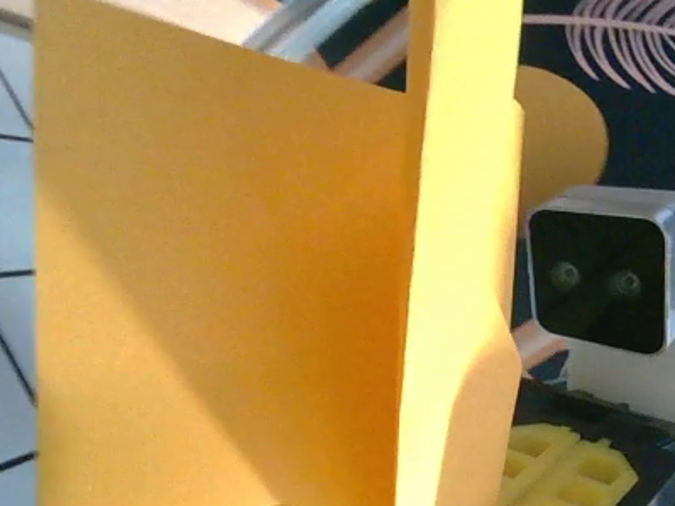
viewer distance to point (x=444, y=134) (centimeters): 9
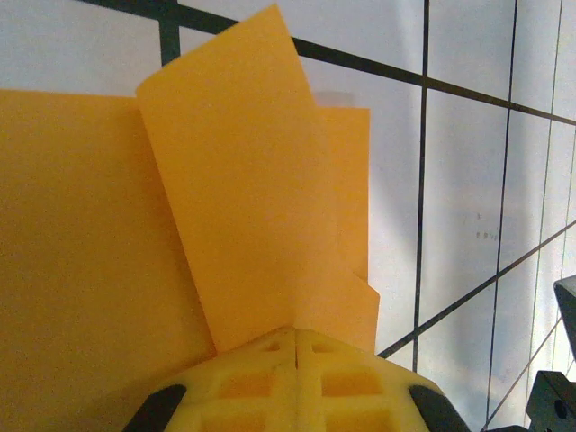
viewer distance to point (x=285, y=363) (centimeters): 7
